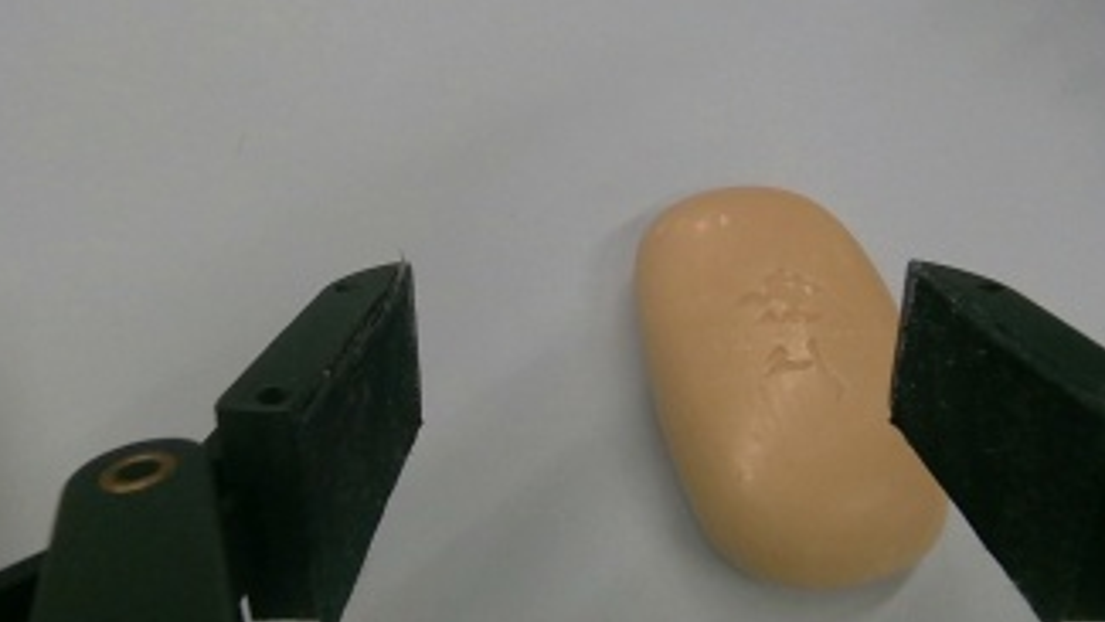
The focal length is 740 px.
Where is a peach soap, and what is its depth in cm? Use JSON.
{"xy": [783, 378], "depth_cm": 14.5}
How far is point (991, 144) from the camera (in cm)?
21.4
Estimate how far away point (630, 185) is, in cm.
20.2
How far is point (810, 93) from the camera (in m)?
0.223
